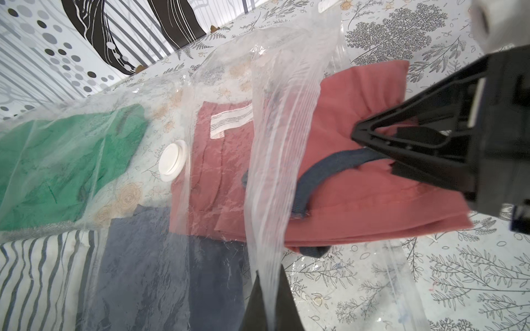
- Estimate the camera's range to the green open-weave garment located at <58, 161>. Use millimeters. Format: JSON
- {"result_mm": 284}
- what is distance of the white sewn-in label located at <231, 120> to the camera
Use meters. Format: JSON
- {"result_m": 0.25}
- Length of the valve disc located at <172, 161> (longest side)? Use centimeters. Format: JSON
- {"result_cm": 6}
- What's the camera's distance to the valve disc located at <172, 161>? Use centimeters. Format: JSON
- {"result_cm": 24}
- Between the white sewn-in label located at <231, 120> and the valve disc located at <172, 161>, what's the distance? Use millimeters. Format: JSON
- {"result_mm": 90}
